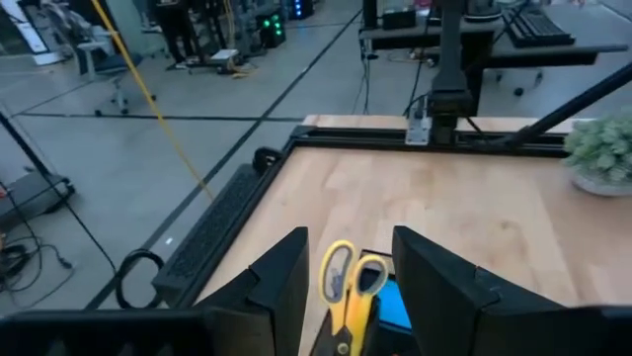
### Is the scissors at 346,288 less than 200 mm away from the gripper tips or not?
No.

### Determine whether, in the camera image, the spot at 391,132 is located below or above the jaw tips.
Above.

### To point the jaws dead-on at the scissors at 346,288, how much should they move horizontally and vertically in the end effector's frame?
19 mm right, 170 mm down.

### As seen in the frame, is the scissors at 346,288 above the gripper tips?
No.

